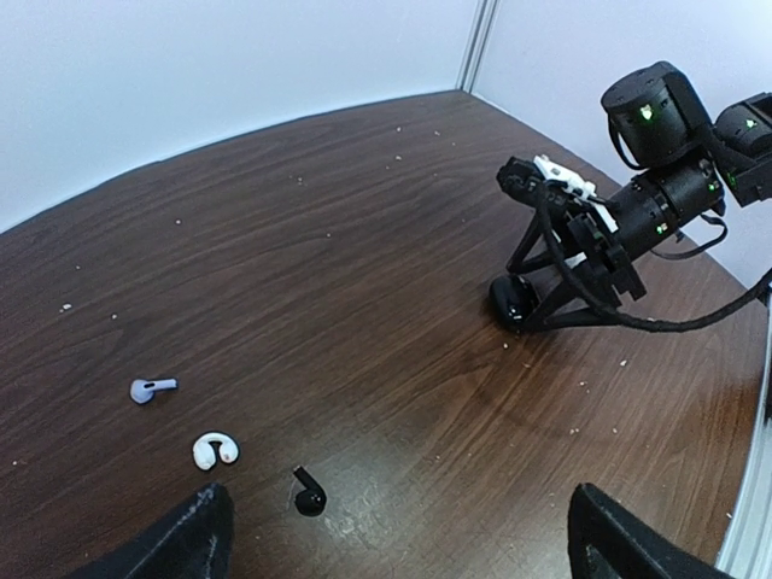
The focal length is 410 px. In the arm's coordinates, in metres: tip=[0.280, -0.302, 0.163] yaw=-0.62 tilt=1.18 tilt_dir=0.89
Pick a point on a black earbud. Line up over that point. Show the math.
Black earbud: at (311, 499)
Where the gripper would land: (357, 567)
Offset right in the image ~ -0.030 m
Offset up in the image ~ 0.038 m
Image right, in the arm's axes = (cos(yaw), sin(yaw)) = (cos(-0.62), sin(-0.62)) = (0.814, -0.581)
Image up, in the arm's axes = (-sin(yaw), cos(yaw)) = (0.581, 0.814)
Move = offset right * image right + offset up * image up = -0.030 * (0.814, -0.581) + 0.038 * (0.581, 0.814) = (-0.002, 0.048) m
New position = tip + move = (0.280, -0.302) + (-0.002, 0.048) = (0.278, -0.254) m
Length of the move = sqrt((-0.002)**2 + 0.048**2) = 0.048 m
Lined up to begin with (within 0.02 m)? 0.048 >= 0.02, so no
